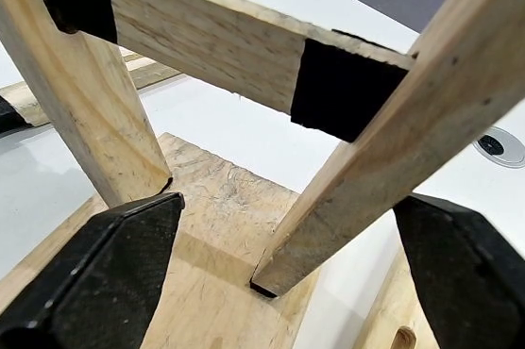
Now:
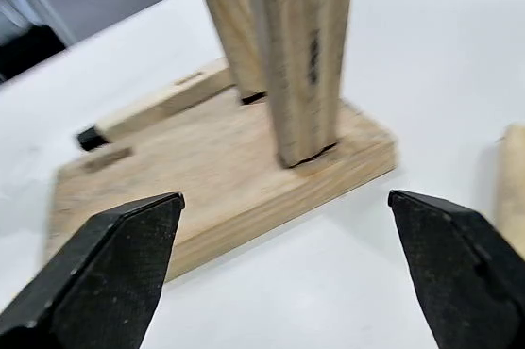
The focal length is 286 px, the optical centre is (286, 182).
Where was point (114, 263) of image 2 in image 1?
on the gripper
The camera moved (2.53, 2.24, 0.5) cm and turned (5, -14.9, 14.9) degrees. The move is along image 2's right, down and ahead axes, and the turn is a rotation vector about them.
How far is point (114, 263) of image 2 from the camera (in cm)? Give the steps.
Same point in image 1: it moves with the camera, so can't triangulate
Estimated depth ≈ 6.3 cm
